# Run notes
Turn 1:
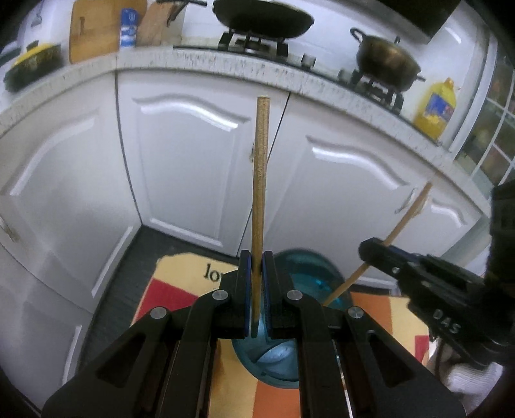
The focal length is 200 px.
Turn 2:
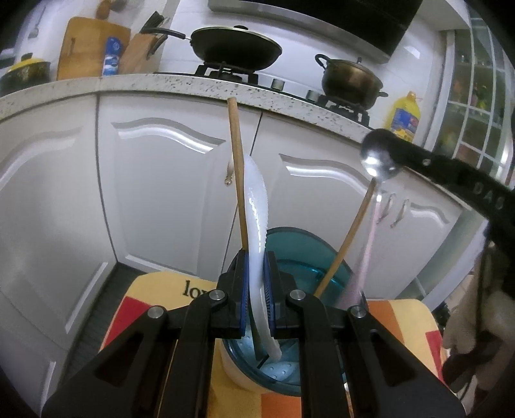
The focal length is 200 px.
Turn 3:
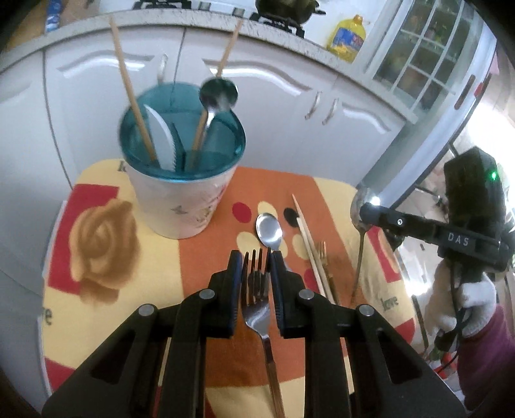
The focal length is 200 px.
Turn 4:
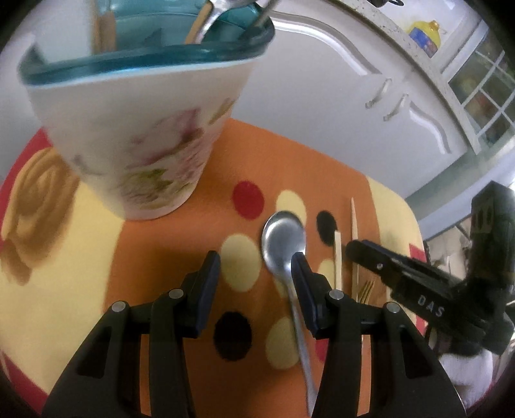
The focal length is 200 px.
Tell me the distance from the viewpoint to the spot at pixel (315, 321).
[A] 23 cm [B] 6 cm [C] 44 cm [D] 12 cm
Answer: B
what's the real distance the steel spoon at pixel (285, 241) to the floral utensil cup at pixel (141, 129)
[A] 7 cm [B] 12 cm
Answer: B
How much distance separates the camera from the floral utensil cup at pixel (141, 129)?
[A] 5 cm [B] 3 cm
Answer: A
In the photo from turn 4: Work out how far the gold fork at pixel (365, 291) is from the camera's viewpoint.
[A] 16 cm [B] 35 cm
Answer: A
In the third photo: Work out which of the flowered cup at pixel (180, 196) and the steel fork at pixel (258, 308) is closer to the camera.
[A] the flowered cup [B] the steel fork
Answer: B
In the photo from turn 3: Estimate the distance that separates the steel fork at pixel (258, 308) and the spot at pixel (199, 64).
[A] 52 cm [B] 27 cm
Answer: A
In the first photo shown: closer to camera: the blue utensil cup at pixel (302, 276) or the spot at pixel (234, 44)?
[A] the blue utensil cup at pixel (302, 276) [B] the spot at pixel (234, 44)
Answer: A
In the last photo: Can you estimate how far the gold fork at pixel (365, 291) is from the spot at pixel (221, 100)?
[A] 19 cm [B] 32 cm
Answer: A
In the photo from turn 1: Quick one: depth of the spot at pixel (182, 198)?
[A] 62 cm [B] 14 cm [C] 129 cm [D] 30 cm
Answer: A
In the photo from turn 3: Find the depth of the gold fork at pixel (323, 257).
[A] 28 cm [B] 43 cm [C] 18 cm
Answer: A
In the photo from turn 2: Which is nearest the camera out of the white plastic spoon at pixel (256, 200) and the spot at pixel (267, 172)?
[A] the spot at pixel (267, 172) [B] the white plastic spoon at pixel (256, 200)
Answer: B
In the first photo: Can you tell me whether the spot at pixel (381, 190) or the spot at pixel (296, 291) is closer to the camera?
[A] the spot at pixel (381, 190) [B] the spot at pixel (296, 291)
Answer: B
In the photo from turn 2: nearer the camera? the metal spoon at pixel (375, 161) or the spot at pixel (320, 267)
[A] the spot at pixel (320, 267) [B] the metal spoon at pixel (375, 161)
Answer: B
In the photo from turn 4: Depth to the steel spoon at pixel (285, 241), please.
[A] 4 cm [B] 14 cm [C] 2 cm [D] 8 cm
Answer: B
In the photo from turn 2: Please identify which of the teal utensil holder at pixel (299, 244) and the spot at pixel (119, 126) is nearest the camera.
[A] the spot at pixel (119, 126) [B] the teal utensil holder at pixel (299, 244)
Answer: B
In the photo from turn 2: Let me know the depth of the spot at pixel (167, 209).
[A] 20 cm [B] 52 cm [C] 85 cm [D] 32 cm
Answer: B
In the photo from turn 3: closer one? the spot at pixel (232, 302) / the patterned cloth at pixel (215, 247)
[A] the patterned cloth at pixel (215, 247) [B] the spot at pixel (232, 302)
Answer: B
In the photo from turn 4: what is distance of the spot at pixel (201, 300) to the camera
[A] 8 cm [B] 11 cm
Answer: A
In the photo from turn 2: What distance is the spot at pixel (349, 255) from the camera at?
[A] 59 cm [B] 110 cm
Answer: A
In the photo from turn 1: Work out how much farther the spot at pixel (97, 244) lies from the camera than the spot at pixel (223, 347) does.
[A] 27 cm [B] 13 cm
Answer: A
